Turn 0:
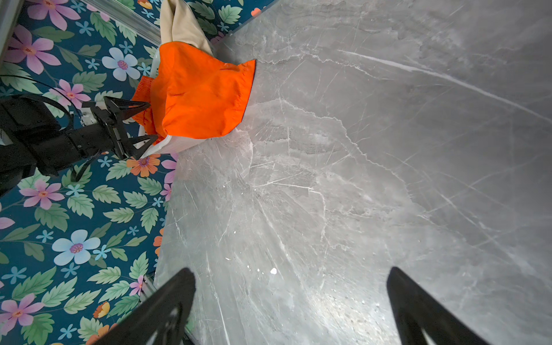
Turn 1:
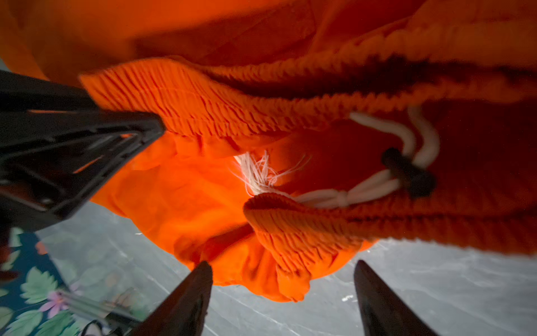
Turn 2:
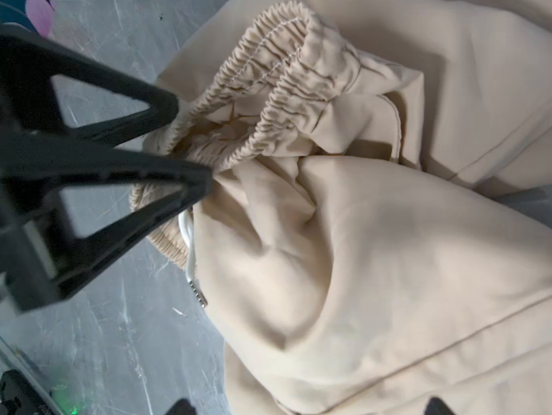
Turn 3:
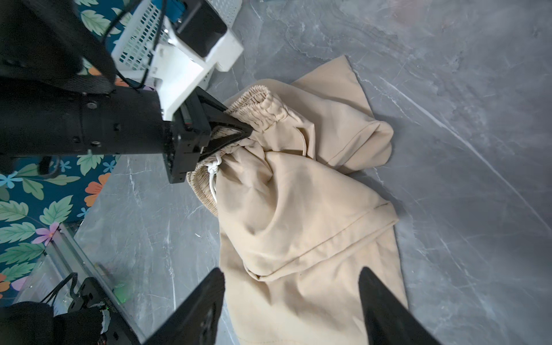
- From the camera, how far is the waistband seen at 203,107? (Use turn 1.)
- 0.110 m
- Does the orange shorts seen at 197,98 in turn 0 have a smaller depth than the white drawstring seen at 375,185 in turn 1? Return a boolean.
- false
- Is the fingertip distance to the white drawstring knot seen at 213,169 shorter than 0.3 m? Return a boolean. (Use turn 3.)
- true
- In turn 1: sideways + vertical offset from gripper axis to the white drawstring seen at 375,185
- 0.044 m to the right / 0.040 m up
